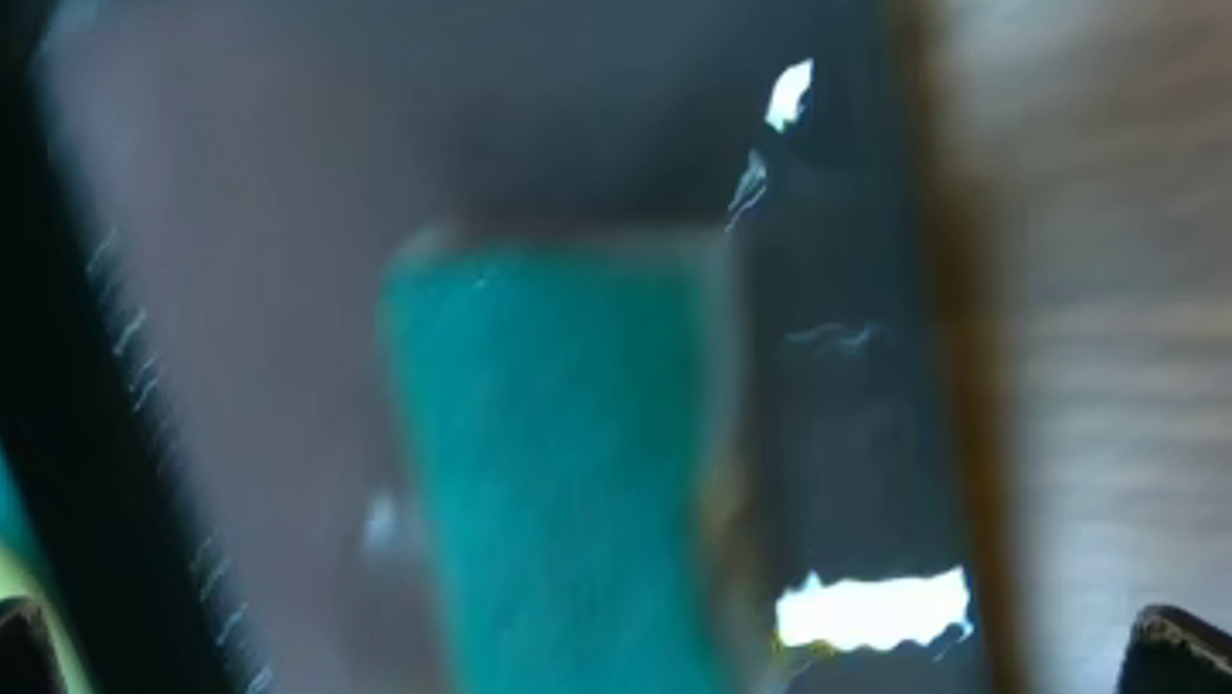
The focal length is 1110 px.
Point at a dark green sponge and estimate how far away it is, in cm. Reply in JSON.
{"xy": [559, 341], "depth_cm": 17.5}
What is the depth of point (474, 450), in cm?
18.6
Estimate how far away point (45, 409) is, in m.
0.233
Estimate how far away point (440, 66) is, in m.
0.199
